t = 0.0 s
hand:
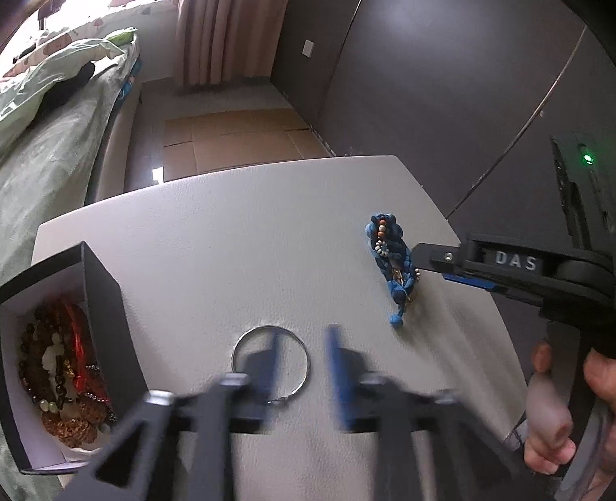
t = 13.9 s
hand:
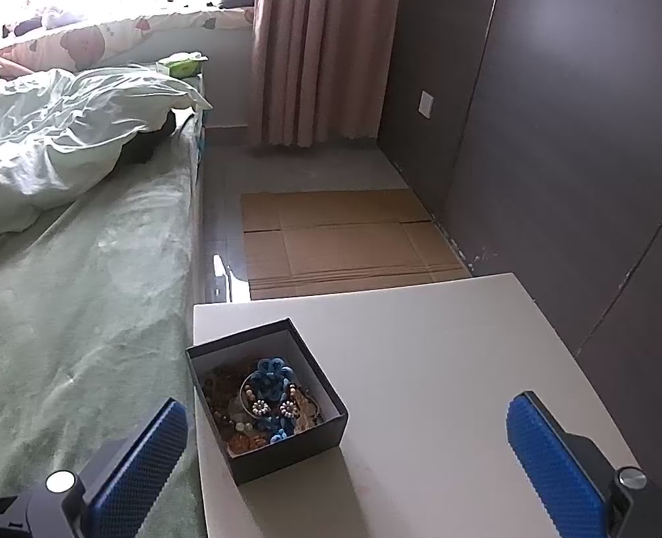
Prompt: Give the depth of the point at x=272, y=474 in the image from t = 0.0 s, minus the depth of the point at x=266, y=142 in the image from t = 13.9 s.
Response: -165.0 centimeters

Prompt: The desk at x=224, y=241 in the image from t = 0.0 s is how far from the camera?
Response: 18.8 centimeters

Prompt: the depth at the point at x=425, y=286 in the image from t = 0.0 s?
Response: 21.3 centimeters

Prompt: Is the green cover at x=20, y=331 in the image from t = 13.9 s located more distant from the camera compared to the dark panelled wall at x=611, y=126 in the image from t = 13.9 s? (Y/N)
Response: N

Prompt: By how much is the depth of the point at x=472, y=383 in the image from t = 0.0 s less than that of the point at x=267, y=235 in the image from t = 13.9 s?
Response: 116.9 centimeters

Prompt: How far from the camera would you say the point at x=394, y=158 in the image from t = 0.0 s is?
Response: 31.5 centimeters

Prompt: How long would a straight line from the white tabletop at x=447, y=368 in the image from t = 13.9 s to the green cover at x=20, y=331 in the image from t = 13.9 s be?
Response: 52.7 centimeters

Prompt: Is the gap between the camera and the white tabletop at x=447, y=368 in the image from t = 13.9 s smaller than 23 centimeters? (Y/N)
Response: N

